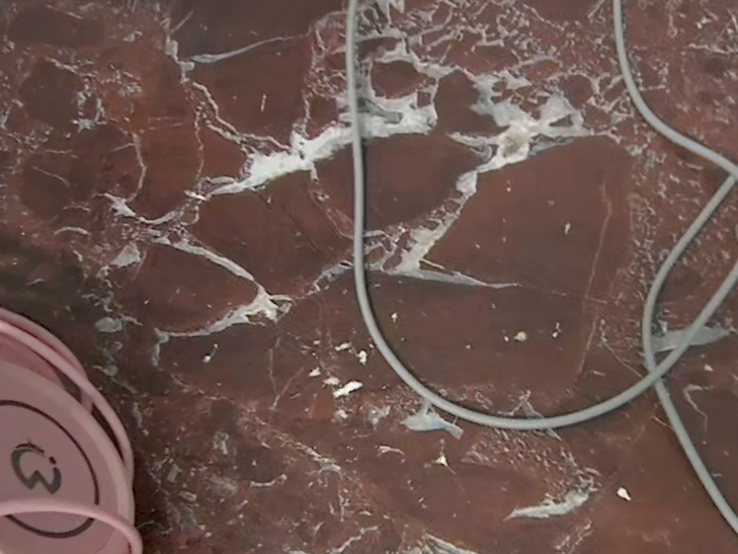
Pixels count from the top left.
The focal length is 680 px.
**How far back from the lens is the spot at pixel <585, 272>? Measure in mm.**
Approximately 288 mm.

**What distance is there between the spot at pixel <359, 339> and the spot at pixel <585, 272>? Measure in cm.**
approx 10.3 cm

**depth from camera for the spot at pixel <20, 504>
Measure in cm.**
Somewhere near 23.4 cm.

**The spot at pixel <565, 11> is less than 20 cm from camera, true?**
no

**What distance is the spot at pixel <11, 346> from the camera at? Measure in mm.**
Somewhere near 302 mm.

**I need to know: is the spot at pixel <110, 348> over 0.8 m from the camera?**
no

